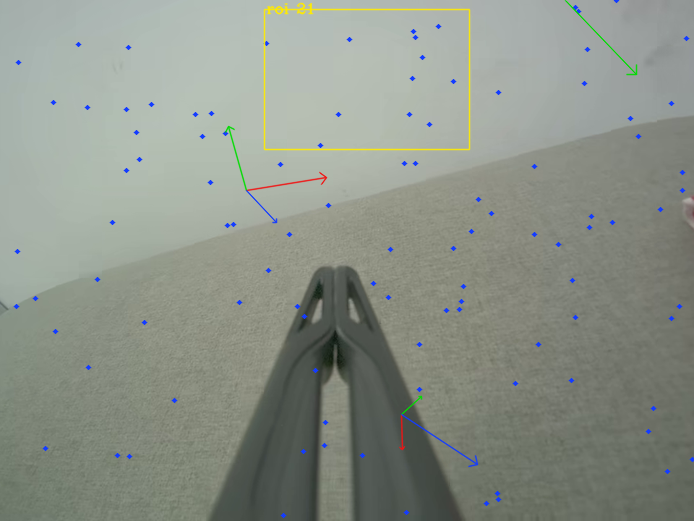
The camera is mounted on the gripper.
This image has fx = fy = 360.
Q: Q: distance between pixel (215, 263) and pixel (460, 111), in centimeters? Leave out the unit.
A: 41.0
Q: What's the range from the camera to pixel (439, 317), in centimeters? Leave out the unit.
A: 23.4
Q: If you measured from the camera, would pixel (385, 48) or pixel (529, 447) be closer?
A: pixel (529, 447)
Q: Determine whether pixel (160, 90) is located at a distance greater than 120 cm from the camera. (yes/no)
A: No.
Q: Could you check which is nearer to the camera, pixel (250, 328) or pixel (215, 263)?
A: pixel (250, 328)
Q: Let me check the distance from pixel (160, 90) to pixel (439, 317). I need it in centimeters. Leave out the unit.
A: 55.7
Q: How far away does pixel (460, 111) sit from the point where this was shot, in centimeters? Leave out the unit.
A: 52.6
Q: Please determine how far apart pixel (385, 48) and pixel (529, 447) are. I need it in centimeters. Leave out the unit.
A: 50.0
